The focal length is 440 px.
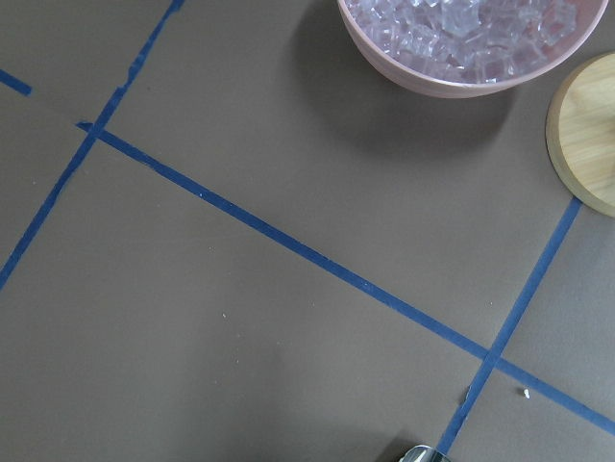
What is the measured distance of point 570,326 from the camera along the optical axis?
377 mm

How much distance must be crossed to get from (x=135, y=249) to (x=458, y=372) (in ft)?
0.97

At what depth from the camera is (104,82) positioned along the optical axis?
0.40 metres

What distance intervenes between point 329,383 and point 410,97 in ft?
0.85

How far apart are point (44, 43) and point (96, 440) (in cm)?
35.5

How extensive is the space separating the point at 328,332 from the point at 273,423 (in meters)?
0.09

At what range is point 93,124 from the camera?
39.8cm

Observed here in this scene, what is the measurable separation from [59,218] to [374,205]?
0.909ft

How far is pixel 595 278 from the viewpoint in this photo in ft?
1.25

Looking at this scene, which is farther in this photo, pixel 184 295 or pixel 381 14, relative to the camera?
pixel 184 295

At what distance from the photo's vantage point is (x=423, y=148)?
392mm

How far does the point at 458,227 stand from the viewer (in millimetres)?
385

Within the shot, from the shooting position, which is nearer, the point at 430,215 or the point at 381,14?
the point at 381,14

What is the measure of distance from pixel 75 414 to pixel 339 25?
410 mm

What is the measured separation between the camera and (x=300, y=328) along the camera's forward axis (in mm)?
380

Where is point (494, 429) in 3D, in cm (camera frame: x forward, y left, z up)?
(37.0, -15.5, -16.7)

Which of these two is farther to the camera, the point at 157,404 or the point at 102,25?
the point at 102,25

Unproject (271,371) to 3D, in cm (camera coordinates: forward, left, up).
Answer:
(37.7, 3.2, -12.0)

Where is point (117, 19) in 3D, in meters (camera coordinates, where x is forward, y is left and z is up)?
(0.407, 0.175, 0.192)

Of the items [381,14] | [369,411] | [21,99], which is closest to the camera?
[381,14]

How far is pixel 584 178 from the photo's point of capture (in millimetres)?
376

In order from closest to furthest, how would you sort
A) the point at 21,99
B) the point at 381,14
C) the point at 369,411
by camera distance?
the point at 381,14 → the point at 369,411 → the point at 21,99

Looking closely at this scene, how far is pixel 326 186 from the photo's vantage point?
0.39 m
